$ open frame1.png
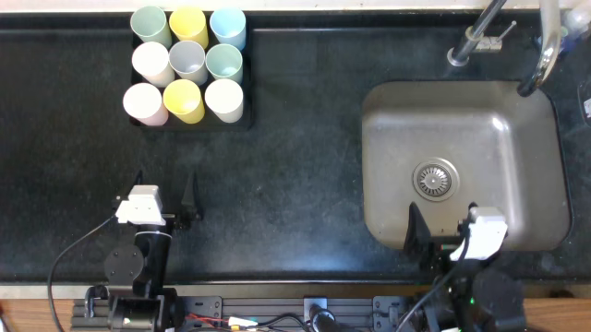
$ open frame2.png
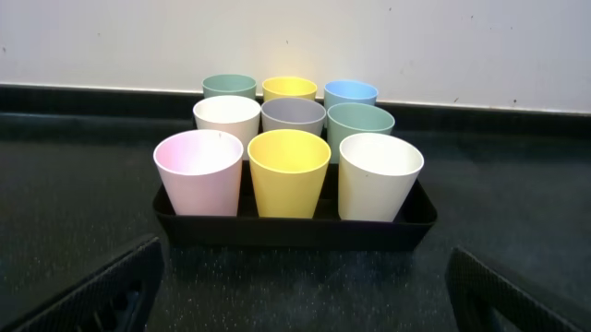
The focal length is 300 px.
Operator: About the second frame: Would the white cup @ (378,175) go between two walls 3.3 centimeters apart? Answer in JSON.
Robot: {"result": false}
